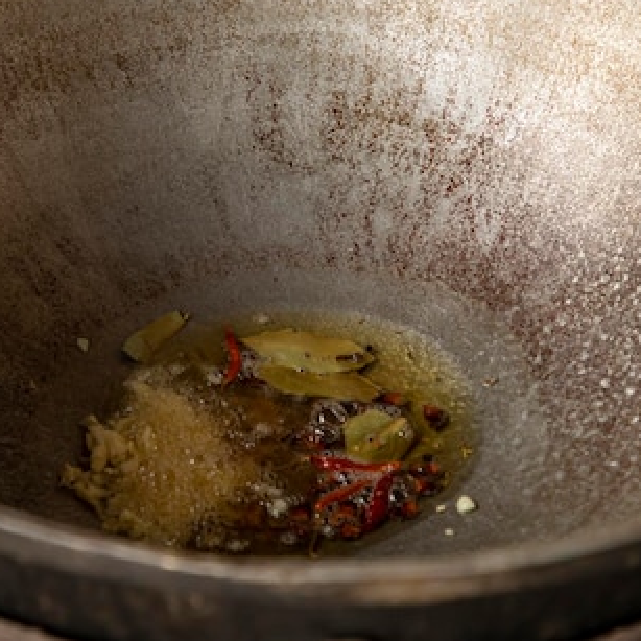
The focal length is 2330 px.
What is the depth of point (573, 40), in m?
1.403
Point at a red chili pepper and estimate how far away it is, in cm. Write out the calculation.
Pixel: (351, 464)
Endpoints: (312, 462), (399, 468)
Apparent span = sqrt((399 - 312)^2 + (468 - 462)^2) = 87 px
True span ≈ 4.9 cm
Distance = focal length * true span / apparent span = 2330 * 4.9 / 87 = 131.2 cm
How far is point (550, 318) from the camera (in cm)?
136.9
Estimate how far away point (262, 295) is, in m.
1.414
